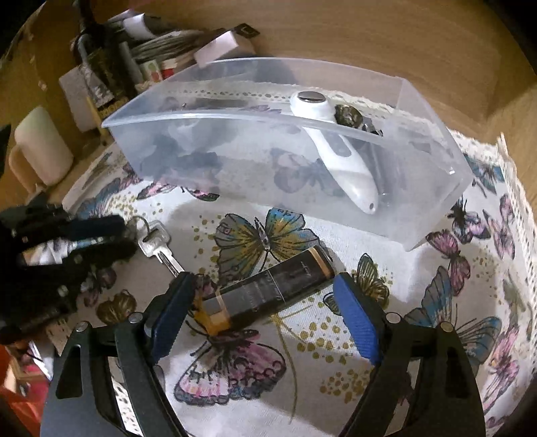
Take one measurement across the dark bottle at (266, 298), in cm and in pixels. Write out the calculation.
Real span: about 2.4 cm
Endpoints: (255, 274), (273, 313)
Apparent span = sqrt((273 - 255)^2 + (313 - 274)^2) = 43 px
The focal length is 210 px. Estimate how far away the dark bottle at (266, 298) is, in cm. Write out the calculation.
Distance from the camera = focal length * real span / apparent span = 210 * 2.4 / 43 = 11.7 cm
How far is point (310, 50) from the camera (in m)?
0.237
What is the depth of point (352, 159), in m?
0.089
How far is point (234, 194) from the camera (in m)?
0.151
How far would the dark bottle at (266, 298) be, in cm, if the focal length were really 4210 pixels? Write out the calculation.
Distance from the camera = focal length * real span / apparent span = 4210 * 2.4 / 43 = 235.0 cm
